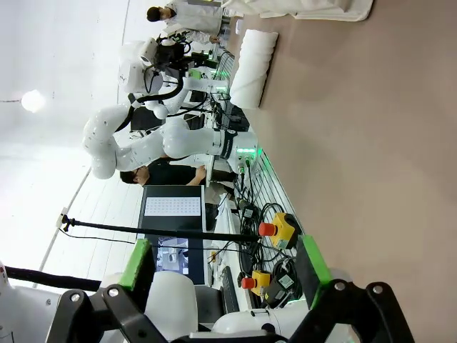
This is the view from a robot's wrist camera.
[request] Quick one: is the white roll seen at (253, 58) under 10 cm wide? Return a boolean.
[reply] true
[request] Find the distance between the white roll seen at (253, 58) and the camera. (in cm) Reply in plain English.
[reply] From where the picture was taken, the white roll seen at (253, 58) is about 59.7 cm away.
